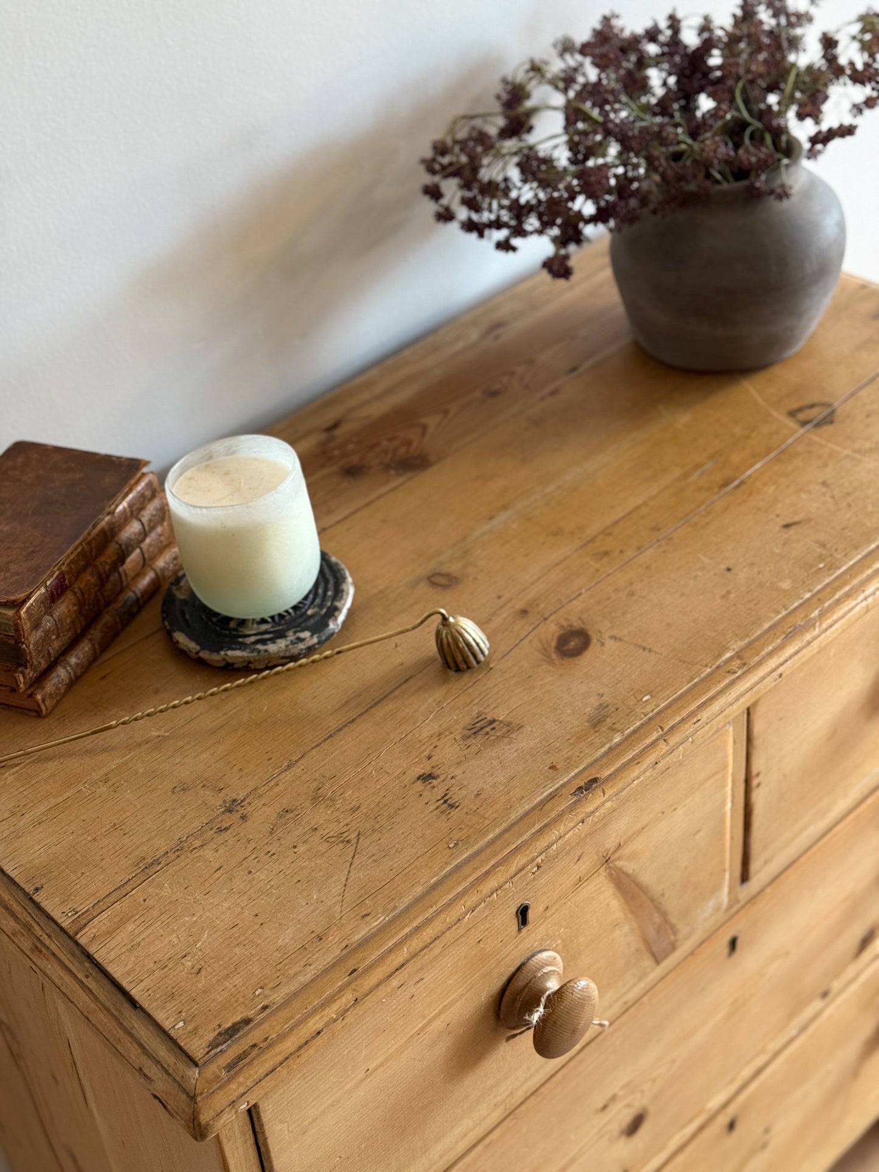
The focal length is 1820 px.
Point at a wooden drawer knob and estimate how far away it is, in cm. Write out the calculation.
Pixel: (548, 1005)
Edge pixels: (519, 964), (578, 1041)
Span in pixels = √((578 − 519)² + (1041 − 964)²) = 97 px
Actual span ≈ 5.3 cm
Distance from the camera = focal length × actual span ÷ span in pixels = 1820 × 5.3 ÷ 97 = 99.4 cm
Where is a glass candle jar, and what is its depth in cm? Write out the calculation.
Pixel: (245, 525)
Edge pixels: (222, 441), (266, 614)
Span in pixels = √((266 − 222)² + (614 − 441)²) = 179 px
Actual span ≈ 10.4 cm
Distance from the camera = focal length × actual span ÷ span in pixels = 1820 × 10.4 ÷ 179 = 105.7 cm
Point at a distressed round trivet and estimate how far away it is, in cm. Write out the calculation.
Pixel: (258, 632)
Edge pixels: (171, 637), (350, 606)
Span in pixels = √((350 − 171)² + (637 − 606)²) = 182 px
Actual span ≈ 10.9 cm
Distance from the camera = focal length × actual span ÷ span in pixels = 1820 × 10.9 ÷ 182 = 109.0 cm
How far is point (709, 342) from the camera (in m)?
1.253
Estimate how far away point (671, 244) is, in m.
1.216
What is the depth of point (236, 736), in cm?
104.3
